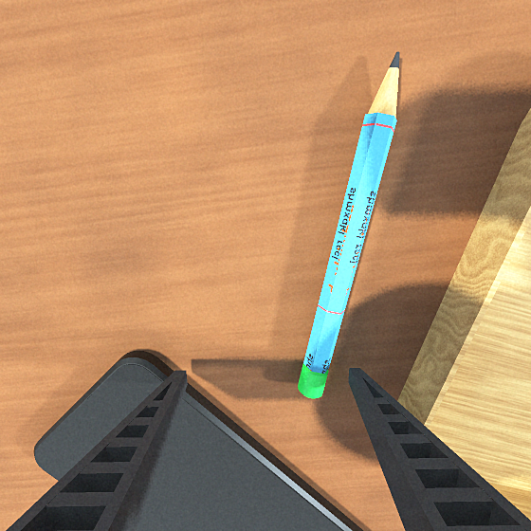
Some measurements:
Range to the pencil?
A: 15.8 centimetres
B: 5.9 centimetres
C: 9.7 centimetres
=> C
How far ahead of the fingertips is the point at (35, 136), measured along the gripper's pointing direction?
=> 1.0 centimetres
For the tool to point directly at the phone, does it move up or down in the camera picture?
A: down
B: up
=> A
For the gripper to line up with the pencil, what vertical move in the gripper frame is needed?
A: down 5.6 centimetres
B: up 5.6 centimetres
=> B
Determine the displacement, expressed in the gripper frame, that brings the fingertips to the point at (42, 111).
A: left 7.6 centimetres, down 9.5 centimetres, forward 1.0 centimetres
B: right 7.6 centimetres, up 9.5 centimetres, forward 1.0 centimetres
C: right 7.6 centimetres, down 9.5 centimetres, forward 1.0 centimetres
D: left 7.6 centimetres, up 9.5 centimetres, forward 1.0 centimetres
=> D
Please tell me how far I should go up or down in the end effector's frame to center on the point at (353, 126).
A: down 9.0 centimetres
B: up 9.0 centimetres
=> B
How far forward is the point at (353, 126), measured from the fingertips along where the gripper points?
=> 0.7 centimetres
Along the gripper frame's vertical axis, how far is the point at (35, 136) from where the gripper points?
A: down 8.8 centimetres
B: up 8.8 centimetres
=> B
